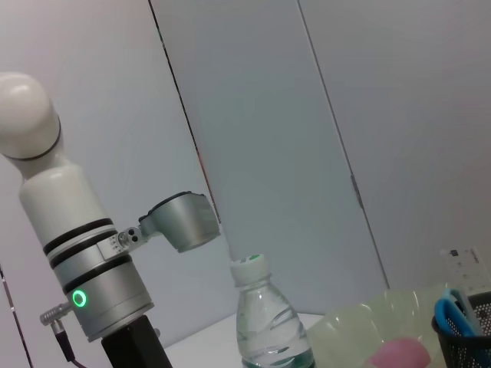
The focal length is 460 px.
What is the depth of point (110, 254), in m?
0.360
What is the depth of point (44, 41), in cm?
82.9
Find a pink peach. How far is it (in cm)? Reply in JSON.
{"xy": [400, 354], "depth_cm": 43.3}
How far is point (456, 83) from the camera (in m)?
0.481
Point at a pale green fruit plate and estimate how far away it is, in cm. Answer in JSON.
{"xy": [352, 326], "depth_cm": 56.2}
